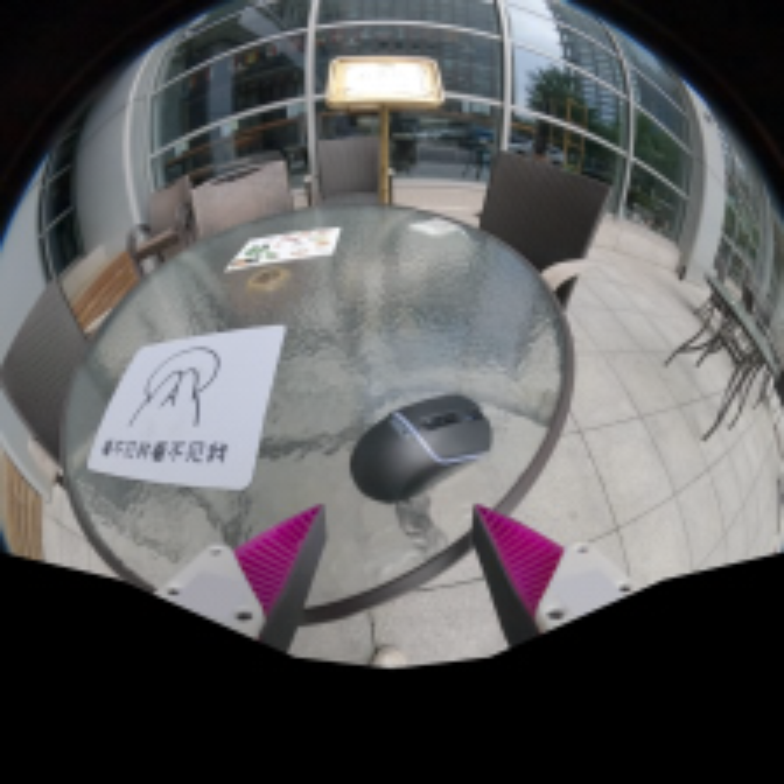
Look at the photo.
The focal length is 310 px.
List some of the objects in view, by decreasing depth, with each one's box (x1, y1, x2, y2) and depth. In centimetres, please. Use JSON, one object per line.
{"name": "brown wicker chair", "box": [126, 175, 192, 276], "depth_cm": 200.4}
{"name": "brown wicker chair", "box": [304, 136, 382, 206], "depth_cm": 199.0}
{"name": "brown wicker chair", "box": [192, 161, 294, 238], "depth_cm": 111.3}
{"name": "brown wicker chair", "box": [480, 154, 609, 308], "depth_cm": 89.0}
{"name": "white paper", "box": [410, 217, 466, 238], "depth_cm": 58.1}
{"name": "white paper", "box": [224, 228, 340, 273], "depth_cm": 53.0}
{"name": "dark metal table", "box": [63, 206, 574, 623], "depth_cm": 38.3}
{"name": "white paper", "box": [88, 326, 284, 490], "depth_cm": 27.2}
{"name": "black computer mouse", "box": [350, 396, 490, 504], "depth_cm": 21.1}

